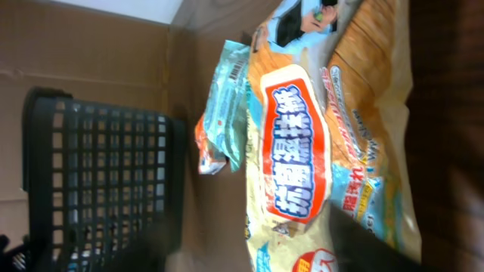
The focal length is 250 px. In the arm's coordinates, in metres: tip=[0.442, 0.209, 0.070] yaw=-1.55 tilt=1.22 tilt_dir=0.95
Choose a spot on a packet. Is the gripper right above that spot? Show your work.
Packet: pixel (330, 78)
Going straight down, the gripper lands at: (377, 213)
Error right in the image ≈ 0.018 m, after correcting for the viewing angle (in raw pixels, the point is left of the landing spot)
Error up in the image ≈ 0.060 m
Image right, in the arm's axes = (cos(yaw), sin(yaw)) = (cos(-1.55), sin(-1.55)) = (0.021, -1.000)
Image up, in the arm's axes = (-sin(yaw), cos(yaw)) = (1.000, 0.021)
Move = error right × image right + error up × image up = 0.018 × (0.021, -1.000) + 0.060 × (1.000, 0.021) = (0.060, -0.017) m
New position = tip + move = (0.442, 0.209) + (0.060, -0.017) = (0.502, 0.192) m
Distance to move = √(0.060² + (-0.017)²) = 0.062 m
Lined up (within 0.02 m)? 0.062 ≥ 0.02, so no
